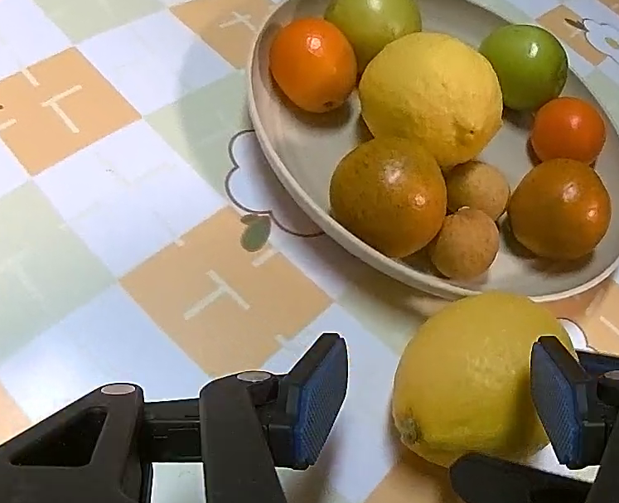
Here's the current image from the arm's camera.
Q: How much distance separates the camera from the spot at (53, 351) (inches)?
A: approximately 7.6 in
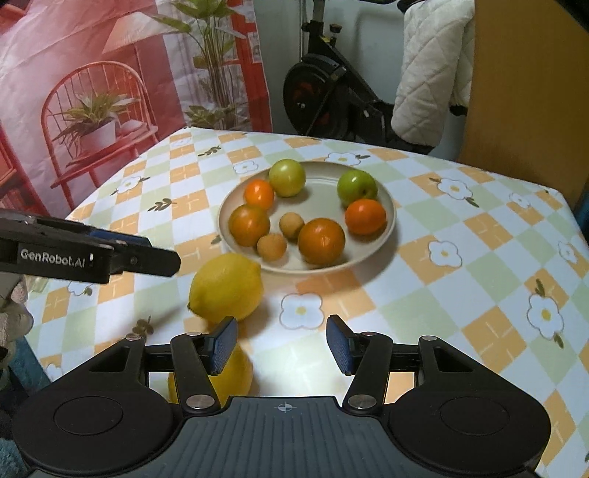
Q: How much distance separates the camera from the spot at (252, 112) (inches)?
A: approximately 42.8 in
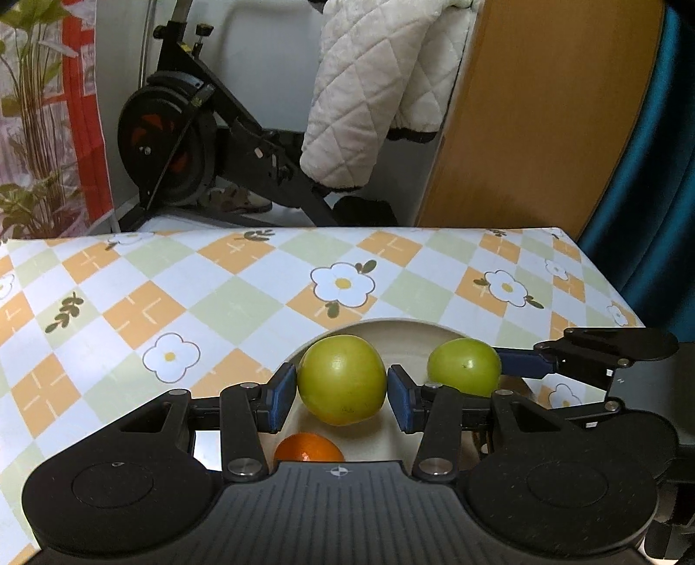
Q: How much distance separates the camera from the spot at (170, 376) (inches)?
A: approximately 7.8 in
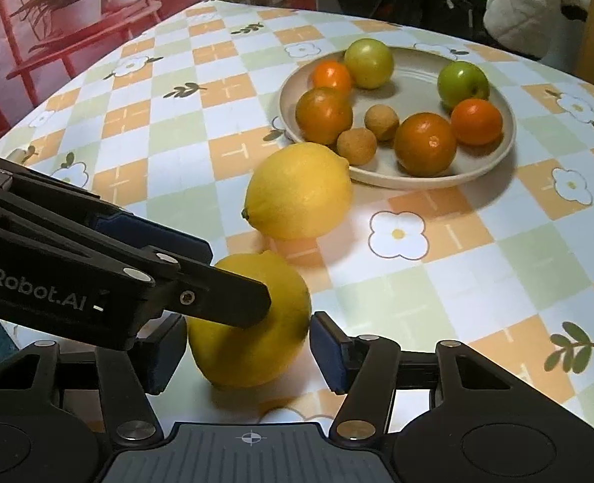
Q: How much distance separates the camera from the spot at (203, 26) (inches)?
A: approximately 19.7 in
